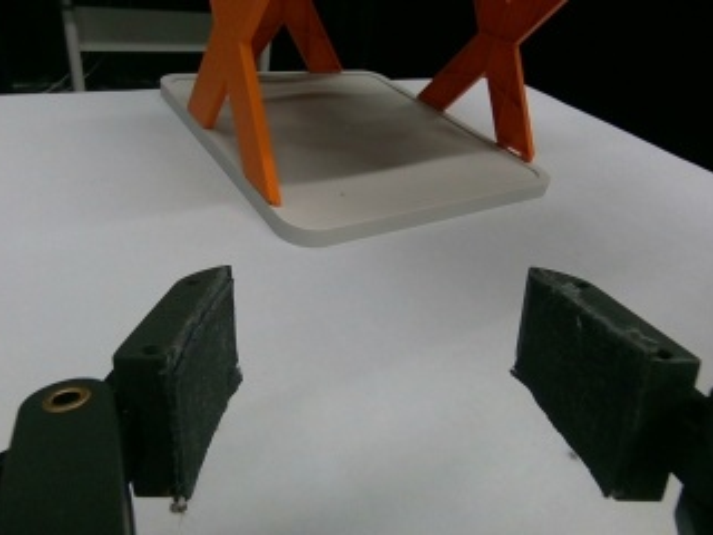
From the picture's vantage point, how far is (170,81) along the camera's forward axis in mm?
406

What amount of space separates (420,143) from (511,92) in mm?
86

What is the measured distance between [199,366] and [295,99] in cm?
39.7

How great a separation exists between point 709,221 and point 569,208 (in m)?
0.128

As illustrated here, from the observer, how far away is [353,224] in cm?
28.3

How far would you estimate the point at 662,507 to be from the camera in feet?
0.600

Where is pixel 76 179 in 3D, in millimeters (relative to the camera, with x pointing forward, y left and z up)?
(286, 171, 54)

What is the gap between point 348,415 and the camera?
0.189 metres

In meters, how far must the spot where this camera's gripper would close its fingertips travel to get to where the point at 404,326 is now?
0.126

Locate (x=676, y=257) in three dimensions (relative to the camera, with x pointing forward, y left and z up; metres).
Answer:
(0.344, -0.222, 0.007)

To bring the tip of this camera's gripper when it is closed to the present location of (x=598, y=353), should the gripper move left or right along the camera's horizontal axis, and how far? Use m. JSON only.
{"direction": "right", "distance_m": 0.034}

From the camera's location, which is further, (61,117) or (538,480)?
(61,117)

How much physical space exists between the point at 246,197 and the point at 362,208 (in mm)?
73

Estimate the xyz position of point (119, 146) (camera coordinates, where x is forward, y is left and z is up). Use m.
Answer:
(0.329, 0.166, 0.085)

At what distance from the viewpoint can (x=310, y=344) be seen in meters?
0.215

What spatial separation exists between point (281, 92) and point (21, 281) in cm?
30.0

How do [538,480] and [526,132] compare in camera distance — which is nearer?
[538,480]

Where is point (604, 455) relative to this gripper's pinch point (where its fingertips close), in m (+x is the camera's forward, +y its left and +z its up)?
(-0.033, -0.035, -0.024)

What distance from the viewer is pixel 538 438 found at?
7.77 inches

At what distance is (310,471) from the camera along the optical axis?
16.7 centimetres

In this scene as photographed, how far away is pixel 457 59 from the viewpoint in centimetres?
43.6

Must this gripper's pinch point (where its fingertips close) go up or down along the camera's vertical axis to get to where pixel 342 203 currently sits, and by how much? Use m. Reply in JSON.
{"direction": "up", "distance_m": 0.046}

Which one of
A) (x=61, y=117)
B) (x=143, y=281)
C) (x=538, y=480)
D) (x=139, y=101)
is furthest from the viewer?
(x=139, y=101)

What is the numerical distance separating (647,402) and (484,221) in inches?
10.69

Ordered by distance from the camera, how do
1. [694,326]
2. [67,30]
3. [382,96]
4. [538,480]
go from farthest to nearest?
[67,30], [382,96], [694,326], [538,480]

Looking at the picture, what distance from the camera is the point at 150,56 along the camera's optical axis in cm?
197.5

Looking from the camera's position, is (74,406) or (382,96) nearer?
(74,406)
